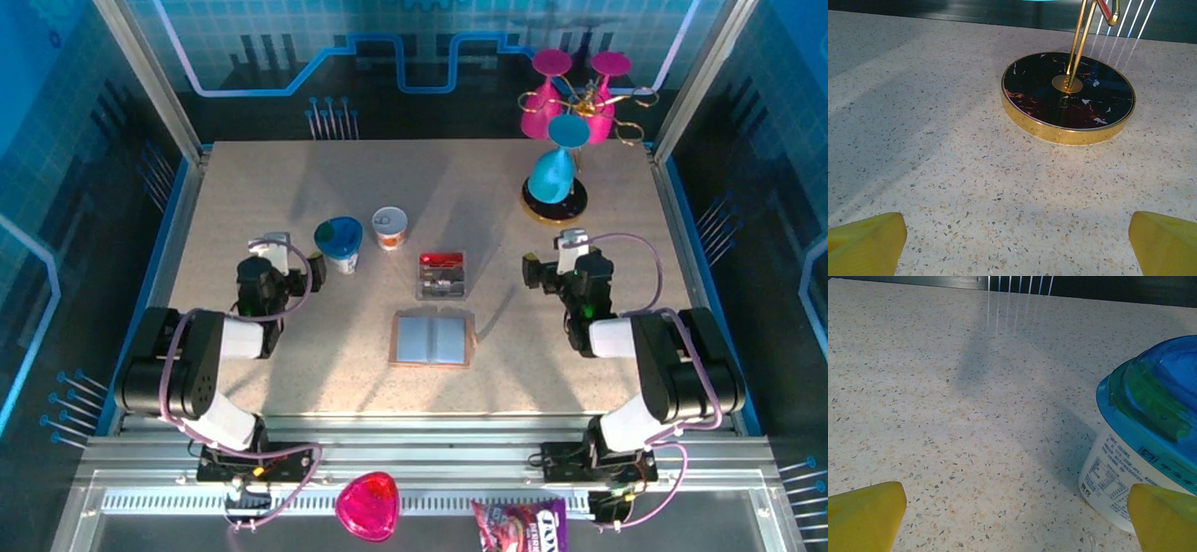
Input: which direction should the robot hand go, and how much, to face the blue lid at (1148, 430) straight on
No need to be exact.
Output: right by 2 in / up by 1 in
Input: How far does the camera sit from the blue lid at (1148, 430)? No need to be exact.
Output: 4 in
